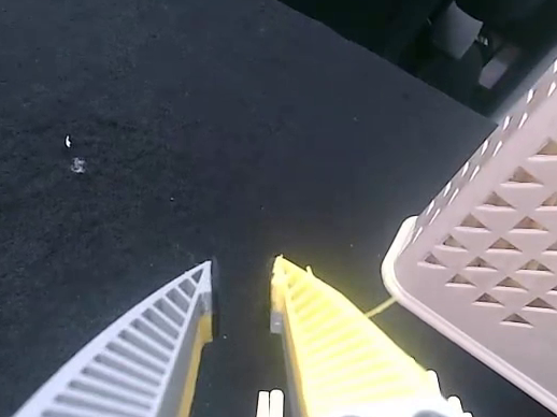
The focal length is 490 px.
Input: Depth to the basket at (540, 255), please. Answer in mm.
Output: 208 millimeters
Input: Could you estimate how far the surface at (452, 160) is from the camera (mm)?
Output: 364 millimeters
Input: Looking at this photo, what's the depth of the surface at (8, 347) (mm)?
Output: 182 millimeters
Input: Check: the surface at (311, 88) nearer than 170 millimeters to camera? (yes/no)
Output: no
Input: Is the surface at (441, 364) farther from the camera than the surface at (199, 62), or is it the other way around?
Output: the surface at (199, 62)
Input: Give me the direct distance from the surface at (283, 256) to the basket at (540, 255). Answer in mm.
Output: 116 millimeters
